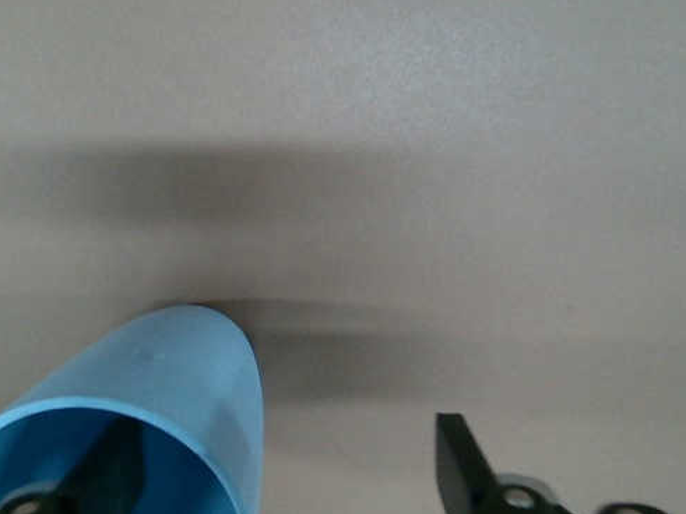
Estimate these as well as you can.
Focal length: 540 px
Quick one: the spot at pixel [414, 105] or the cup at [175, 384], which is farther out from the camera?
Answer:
the spot at pixel [414, 105]
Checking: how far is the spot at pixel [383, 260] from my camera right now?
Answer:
21.5 centimetres
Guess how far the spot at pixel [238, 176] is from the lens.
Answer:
20.5 centimetres
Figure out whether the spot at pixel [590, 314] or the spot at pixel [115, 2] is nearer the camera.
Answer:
the spot at pixel [115, 2]
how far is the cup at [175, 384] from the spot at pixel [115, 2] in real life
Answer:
13.9 centimetres
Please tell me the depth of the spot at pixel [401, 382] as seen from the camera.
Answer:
22.8 centimetres
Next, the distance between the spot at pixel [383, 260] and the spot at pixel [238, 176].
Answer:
6.5 centimetres
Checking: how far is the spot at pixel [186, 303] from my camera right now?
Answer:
21.8 centimetres
